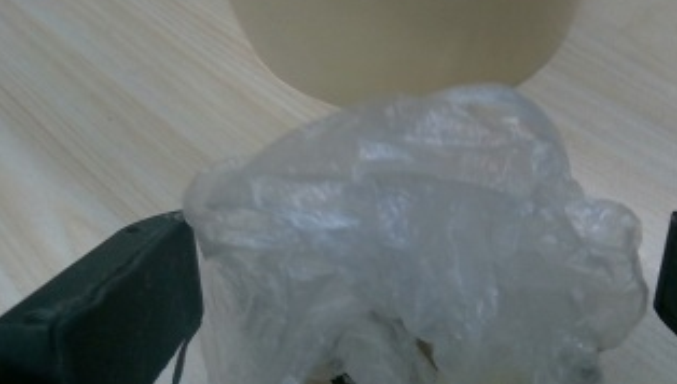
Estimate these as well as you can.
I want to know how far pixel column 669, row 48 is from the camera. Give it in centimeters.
15.8 cm.

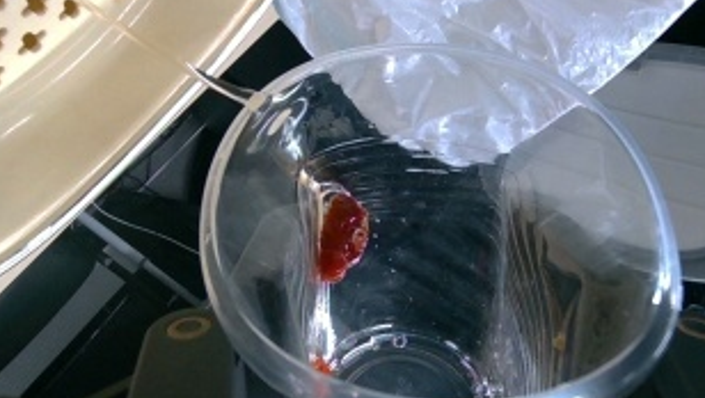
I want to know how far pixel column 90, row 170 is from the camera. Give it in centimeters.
20.2 cm.

